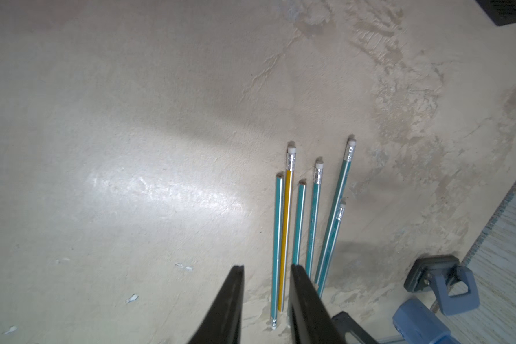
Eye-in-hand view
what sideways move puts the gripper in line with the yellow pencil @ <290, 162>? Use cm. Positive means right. 1.7
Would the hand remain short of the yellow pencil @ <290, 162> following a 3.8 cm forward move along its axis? Yes
